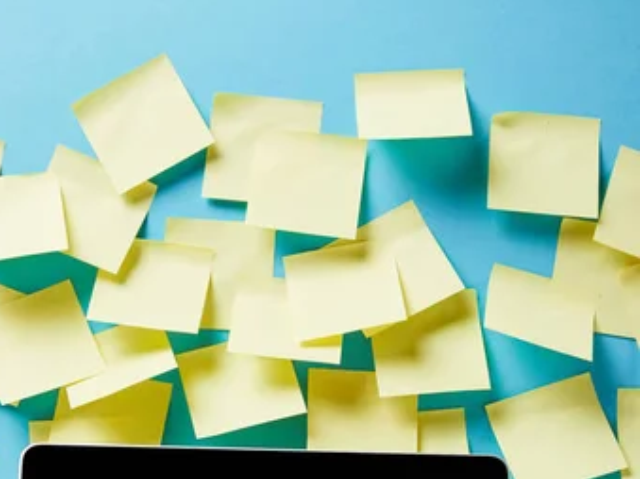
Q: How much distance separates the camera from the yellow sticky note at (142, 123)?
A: 4.4 feet
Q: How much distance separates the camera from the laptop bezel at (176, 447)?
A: 4.1 feet
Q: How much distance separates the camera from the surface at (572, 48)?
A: 4.4 feet
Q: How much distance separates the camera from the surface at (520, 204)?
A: 4.4 feet
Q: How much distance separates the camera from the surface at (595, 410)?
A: 4.3 feet
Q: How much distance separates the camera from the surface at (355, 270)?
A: 4.4 feet
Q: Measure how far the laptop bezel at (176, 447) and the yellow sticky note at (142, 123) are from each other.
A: 0.8 feet
